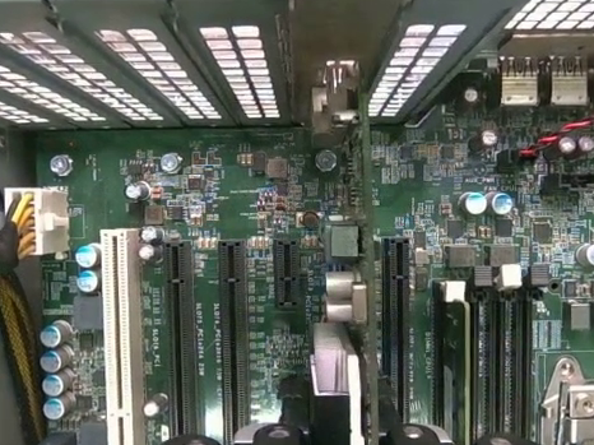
Is pixel (x=324, y=423) or the motherboard at pixel (x=253, y=180) the nearer one? Answer in a sentence.
Between pixel (x=324, y=423) and the motherboard at pixel (x=253, y=180), the one that comes first in depth is pixel (x=324, y=423).

By how much does the camera's distance to pixel (x=65, y=365) exceed its distance to pixel (x=49, y=83)? No need to be exact. Answer in a sentence.
With pixel (x=49, y=83) set to zero depth, pixel (x=65, y=365) sits at 0.05 meters.

Pixel (x=49, y=83) to pixel (x=60, y=142), how far? No need to be exact. Answer in a sentence.
Pixel (x=49, y=83) and pixel (x=60, y=142) sit about 0.06 meters from each other.

How far does pixel (x=115, y=355) lie from the point of view of this shot? No need to be exact. Answer in a sentence.
Pixel (x=115, y=355) sits 0.18 meters from the camera.

Pixel (x=60, y=142) is how far from the camera? No need to be exact. Answer in a sentence.
The depth of pixel (x=60, y=142) is 0.19 meters.

For pixel (x=481, y=212) and pixel (x=179, y=26), which is farther from the camera? Answer in a sentence.
Of pixel (x=481, y=212) and pixel (x=179, y=26), the one sitting further away is pixel (x=481, y=212).

